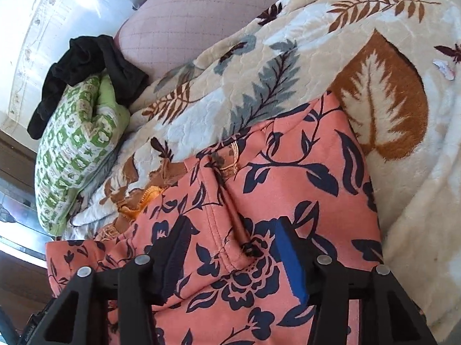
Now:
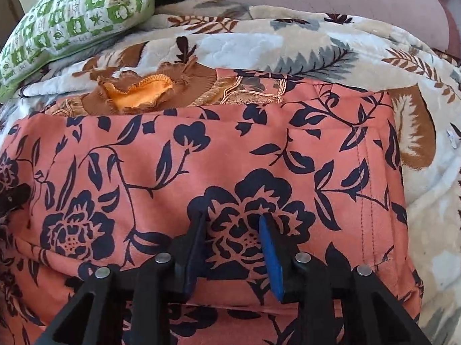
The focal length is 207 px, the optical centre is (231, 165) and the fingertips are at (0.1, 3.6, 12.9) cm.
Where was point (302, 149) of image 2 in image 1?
[256, 215]
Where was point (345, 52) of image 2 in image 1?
[283, 58]
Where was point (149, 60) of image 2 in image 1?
[144, 167]
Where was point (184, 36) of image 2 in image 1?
[155, 136]
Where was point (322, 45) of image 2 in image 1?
[260, 67]
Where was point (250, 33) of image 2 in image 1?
[198, 101]
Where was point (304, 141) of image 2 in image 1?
[257, 206]
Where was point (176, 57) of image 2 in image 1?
[159, 157]
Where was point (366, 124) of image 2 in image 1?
[312, 154]
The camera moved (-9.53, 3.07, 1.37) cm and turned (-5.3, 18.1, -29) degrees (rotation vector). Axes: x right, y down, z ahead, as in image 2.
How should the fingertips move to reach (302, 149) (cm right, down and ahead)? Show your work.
Same point in image 1: (256, 215)
Lens distortion: small
With the camera's turn undone = (256, 215) rotated by (5.3, -18.1, 29) degrees = (170, 186)
Disparity in x = 170 - 302 = -132 px
Pixels from centre = 170 - 231 = -61 px
Depth = (focal length * move right - pixels from centre * move ahead) / disparity = (207 * (-9.53) - (-61) * 1.37) / (-132) = (-1972.71 - (-83.57)) / (-132) = -1889.14 / (-132) = 14.3 cm
Right of the camera ~ 5.2 cm
Down from the camera ~ -1.2 cm
From the fingertips = (right, down, depth) - fingertips = (5.2, -1.2, 14.3) - (0.1, 3.6, 12.9) = (5.1, -4.8, 1.4) cm
If I closed now, would that point be between the fingertips? no
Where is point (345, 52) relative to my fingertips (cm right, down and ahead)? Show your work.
Same point in image 1: (283, 58)
Lens distortion: too large to triangulate
Depth ~ 20.9 cm
Right of the camera ~ 14.9 cm
Down from the camera ~ -14.8 cm
From the fingertips = (right, down, depth) - fingertips = (14.9, -14.8, 20.9) - (0.1, 3.6, 12.9) = (14.8, -18.4, 8.0) cm
If I closed now, would that point be between the fingertips? no
